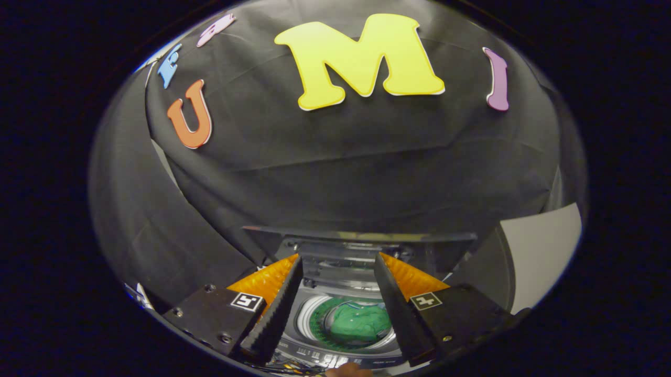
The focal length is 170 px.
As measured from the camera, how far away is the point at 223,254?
2.768ft

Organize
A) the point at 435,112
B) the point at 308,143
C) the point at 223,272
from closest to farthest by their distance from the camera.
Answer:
the point at 435,112 → the point at 308,143 → the point at 223,272

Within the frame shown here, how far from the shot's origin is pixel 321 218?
681mm

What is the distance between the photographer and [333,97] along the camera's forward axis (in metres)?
0.342

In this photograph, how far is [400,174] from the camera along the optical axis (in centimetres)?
48.4

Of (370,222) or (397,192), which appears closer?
(397,192)

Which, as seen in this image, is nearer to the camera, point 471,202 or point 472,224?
point 471,202

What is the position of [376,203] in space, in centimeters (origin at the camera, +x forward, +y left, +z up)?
(58.2, -12.7, -5.3)

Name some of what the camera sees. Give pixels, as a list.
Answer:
- green garment (361, 320)
- washing machine (343, 293)
- control panel (335, 358)
- lid (361, 236)
- drum (314, 327)

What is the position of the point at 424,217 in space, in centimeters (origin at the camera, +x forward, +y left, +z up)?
(60.7, -33.5, -12.5)

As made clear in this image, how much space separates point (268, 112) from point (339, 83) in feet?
0.699

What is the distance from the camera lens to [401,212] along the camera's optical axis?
600 millimetres

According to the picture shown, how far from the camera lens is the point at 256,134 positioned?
44.5 cm

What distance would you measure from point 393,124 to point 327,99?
6.97 inches

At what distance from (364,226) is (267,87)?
2.214 feet

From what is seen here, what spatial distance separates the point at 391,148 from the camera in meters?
0.428

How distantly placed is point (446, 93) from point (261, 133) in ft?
1.736

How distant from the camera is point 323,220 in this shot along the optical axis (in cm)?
69.5
